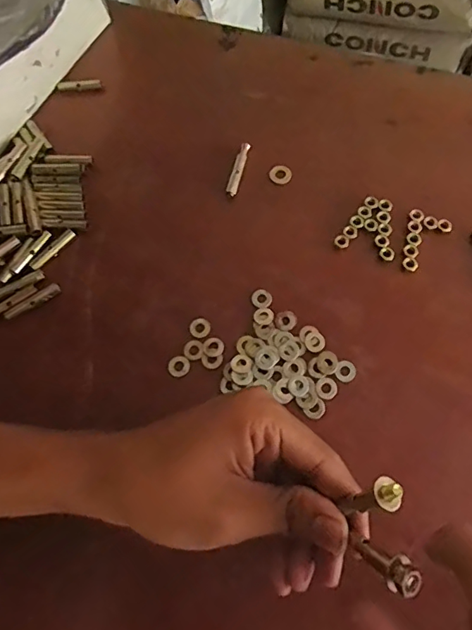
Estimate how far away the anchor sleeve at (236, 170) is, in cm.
38.1
